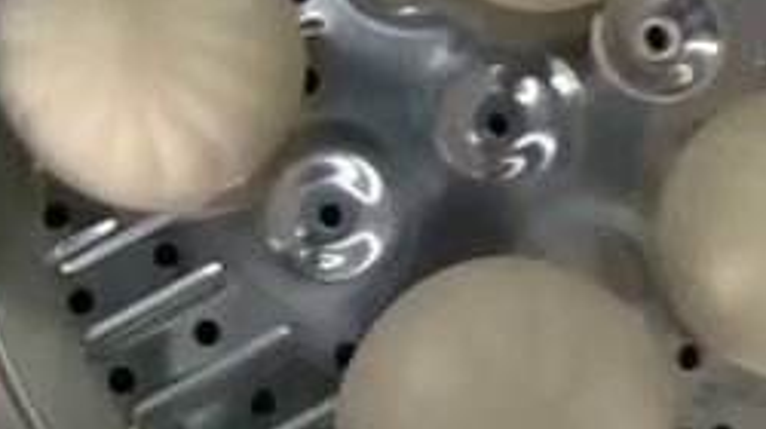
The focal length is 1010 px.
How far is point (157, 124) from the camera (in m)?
0.226
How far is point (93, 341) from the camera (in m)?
0.260
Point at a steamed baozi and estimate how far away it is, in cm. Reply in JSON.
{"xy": [504, 406], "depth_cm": 21.9}
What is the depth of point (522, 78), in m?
0.273
